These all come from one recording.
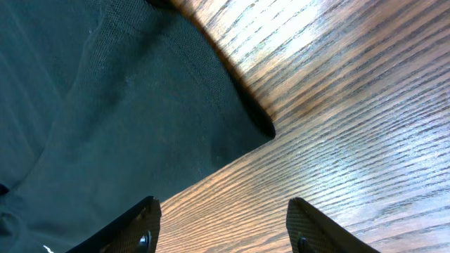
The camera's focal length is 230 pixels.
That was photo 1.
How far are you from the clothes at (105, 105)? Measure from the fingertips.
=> 11.6 centimeters
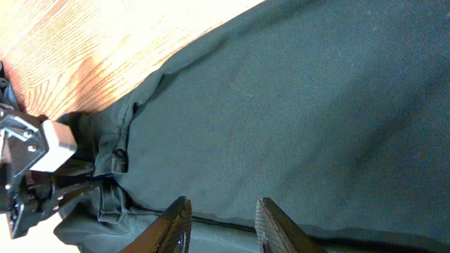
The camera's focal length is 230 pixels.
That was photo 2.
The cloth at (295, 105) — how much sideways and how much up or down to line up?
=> right 5.9 centimeters, up 0.8 centimeters
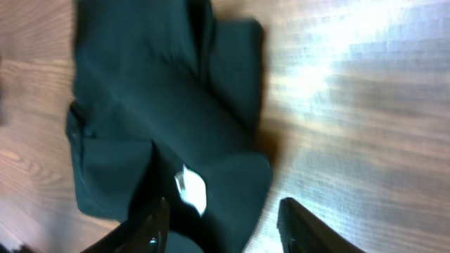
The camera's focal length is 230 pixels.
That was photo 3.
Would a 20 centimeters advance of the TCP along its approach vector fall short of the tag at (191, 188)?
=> no
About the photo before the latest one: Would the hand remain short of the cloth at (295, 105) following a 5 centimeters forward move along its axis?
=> yes
